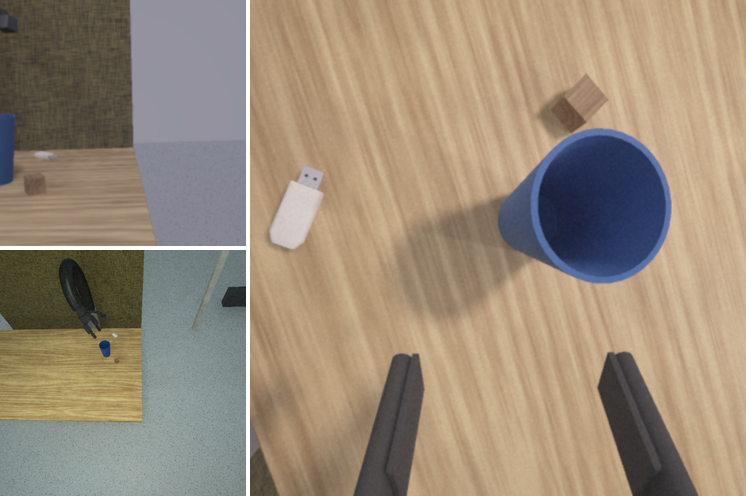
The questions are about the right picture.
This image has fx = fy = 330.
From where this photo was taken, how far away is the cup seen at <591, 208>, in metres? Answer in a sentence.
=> The depth is 0.206 meters.
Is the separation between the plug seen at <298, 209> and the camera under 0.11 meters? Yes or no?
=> No
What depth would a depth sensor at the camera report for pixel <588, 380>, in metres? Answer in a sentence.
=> Pixel <588, 380> sits about 0.259 meters away.
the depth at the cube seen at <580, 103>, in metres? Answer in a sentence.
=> The depth is 0.227 meters.
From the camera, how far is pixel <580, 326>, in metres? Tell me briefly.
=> Roughly 0.256 meters from the viewpoint.
